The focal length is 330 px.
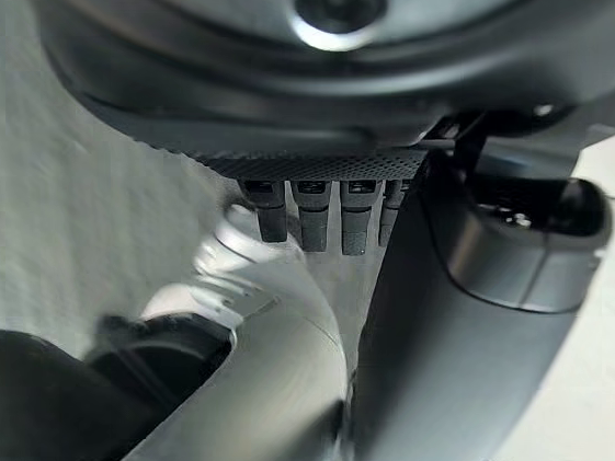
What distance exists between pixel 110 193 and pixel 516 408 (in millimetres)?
641

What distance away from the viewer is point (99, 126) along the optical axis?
1.813 feet

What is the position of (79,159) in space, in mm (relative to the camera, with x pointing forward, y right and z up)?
(561, -354, 110)

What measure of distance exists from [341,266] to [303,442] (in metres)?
0.593

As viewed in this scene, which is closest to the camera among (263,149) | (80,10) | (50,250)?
(80,10)

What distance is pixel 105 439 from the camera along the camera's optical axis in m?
0.083

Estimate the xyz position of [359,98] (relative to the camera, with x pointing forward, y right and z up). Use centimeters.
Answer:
(5.1, 0.8, 2.0)

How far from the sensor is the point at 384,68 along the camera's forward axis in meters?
0.047

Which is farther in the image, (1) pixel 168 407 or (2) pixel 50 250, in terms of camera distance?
(2) pixel 50 250

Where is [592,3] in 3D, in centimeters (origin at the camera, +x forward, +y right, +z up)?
(3.6, 3.3, 2.6)

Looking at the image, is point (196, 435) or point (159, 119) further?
point (196, 435)

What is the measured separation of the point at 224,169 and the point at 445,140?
0.069 metres

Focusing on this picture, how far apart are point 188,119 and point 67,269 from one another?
2.212ft

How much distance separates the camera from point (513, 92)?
46 millimetres

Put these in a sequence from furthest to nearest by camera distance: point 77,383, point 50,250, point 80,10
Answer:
point 50,250 → point 77,383 → point 80,10

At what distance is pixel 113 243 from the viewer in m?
0.604

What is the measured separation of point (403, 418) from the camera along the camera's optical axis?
66 millimetres

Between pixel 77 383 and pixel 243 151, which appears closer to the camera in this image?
pixel 243 151

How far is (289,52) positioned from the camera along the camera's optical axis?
48 mm

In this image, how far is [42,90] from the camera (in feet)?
1.739

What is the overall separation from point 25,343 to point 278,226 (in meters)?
0.118

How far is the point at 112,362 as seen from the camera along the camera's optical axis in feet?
0.378
